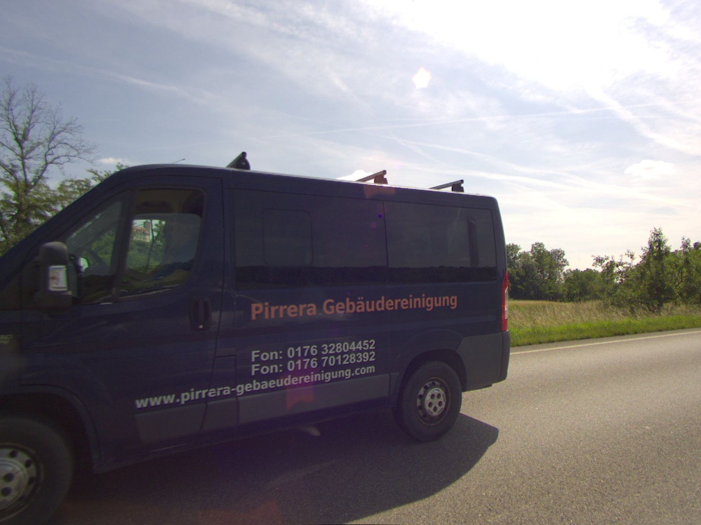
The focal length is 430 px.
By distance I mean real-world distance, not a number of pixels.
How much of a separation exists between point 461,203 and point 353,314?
1545 mm

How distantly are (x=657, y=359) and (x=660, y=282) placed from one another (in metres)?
17.6

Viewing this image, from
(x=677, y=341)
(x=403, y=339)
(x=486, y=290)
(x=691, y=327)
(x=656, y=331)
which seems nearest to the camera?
(x=403, y=339)

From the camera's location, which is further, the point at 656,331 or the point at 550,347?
the point at 656,331

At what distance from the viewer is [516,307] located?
4.30 meters

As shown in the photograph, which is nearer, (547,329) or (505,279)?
(505,279)

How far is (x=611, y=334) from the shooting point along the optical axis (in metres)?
10.1

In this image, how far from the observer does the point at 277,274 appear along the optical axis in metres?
3.09

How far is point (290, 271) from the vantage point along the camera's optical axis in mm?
3942

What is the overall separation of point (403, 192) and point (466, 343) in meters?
1.45

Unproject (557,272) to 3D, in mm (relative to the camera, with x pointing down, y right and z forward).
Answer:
(102, 2206, 4570)

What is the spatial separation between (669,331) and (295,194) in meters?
11.3

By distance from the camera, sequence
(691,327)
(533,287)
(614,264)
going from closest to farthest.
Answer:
(533,287) < (691,327) < (614,264)

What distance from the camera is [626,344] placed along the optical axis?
8643 millimetres

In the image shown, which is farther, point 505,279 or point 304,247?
point 505,279

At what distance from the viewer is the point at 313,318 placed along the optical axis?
3.21 metres

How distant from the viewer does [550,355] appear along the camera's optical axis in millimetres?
4590

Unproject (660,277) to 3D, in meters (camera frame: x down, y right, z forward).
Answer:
(0.78, 16.85, 23.14)

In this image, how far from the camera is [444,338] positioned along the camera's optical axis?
12.4 ft

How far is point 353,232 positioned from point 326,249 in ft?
1.54

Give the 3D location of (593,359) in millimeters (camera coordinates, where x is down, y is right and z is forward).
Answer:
(1545, 4009, 7060)

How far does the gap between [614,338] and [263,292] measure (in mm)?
9212

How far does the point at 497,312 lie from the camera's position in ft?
13.7
